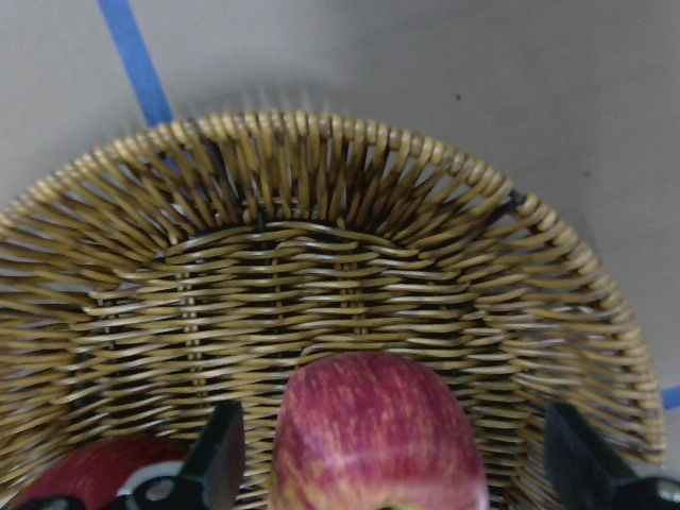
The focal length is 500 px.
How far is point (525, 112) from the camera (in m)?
0.177
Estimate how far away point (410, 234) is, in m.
0.180
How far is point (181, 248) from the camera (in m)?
0.183
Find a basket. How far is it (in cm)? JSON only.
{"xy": [210, 254], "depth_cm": 18.4}
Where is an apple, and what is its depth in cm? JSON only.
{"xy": [374, 430], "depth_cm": 13.6}
